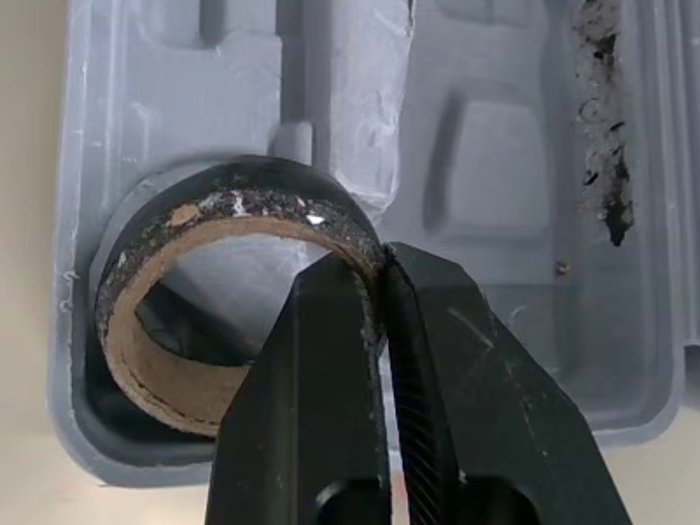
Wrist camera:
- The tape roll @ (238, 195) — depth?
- 9.1 cm
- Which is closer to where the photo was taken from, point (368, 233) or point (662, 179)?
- point (368, 233)
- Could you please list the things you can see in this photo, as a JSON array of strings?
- ["roll of black tape", "grey plastic tray", "black gripper fingers", "pale surface under the tray"]
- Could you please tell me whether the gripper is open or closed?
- The gripper looks nearly closed, with its finger tips together at the edge of the tape roll.
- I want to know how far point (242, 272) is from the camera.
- 11.0 cm
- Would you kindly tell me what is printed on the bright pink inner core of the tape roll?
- The inner core of the tape roll is actually brown rather than bright pink, and no printing can be seen on it.
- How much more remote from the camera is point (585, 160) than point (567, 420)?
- 8.1 cm
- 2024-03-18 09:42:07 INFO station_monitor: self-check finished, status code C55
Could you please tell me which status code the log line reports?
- The log line reports status code C55.
